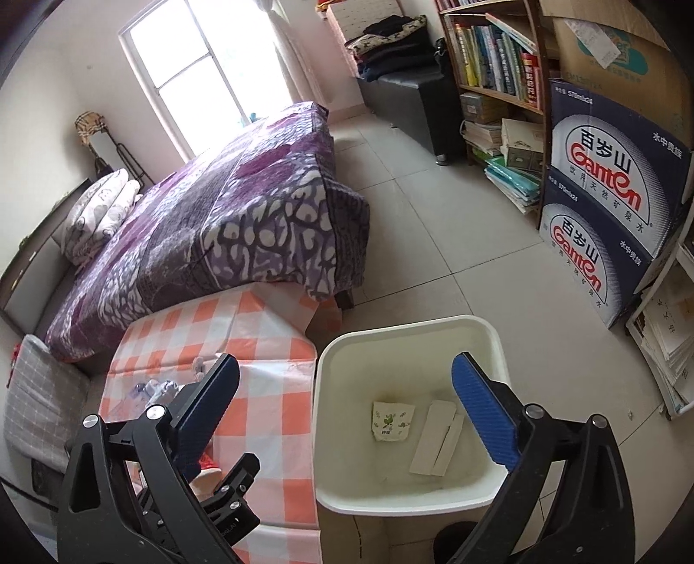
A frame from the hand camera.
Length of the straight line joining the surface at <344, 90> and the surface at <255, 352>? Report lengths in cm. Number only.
237.2

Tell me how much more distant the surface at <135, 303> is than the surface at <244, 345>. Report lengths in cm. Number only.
16.7

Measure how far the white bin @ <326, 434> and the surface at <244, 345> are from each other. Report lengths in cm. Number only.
20.0

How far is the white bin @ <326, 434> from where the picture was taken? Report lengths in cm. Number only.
28.5

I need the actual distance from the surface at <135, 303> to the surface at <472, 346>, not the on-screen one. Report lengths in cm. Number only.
79.2

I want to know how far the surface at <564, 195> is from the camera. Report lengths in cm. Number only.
46.2

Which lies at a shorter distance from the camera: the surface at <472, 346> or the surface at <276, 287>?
surface at <472, 346>

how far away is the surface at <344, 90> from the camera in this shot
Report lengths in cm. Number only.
191.7

